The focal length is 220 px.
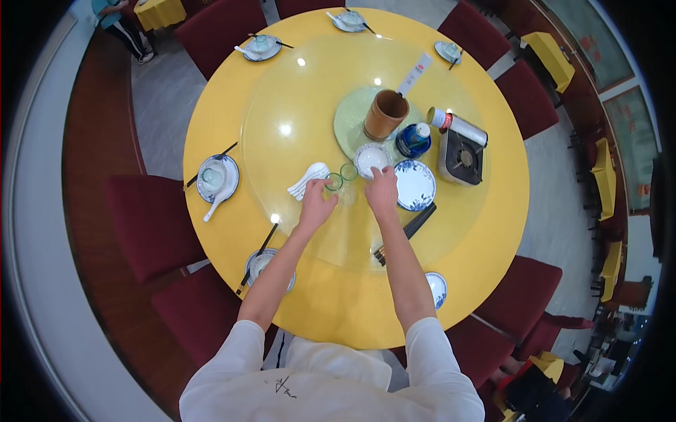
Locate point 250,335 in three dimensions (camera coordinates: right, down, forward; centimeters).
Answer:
(-14.4, 21.3, 30.1)

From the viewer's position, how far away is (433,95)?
78.6 centimetres

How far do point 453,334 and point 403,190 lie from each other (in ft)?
2.071

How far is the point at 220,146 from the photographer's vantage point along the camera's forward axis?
2.086ft

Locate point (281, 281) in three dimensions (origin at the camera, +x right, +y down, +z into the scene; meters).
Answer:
(-0.109, 0.146, 0.410)

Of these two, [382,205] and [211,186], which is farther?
[211,186]

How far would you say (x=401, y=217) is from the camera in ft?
2.212

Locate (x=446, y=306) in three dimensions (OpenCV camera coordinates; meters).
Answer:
(0.417, 0.369, 0.688)

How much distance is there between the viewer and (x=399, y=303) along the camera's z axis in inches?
14.96

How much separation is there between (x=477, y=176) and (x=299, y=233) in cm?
58.8

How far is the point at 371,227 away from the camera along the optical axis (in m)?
0.669

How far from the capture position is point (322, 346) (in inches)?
22.54

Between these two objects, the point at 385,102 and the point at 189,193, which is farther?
the point at 189,193

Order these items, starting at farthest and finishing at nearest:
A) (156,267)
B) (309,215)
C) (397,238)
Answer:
1. (156,267)
2. (309,215)
3. (397,238)

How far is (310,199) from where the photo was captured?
504 mm

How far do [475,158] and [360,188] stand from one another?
434mm

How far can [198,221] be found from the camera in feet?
2.060

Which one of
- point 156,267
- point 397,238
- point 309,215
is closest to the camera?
point 397,238

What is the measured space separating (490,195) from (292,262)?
2.529ft

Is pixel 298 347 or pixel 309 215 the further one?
pixel 298 347

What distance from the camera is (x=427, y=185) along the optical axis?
2.146 feet

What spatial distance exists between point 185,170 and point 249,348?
643 millimetres

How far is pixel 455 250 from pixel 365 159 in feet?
1.537
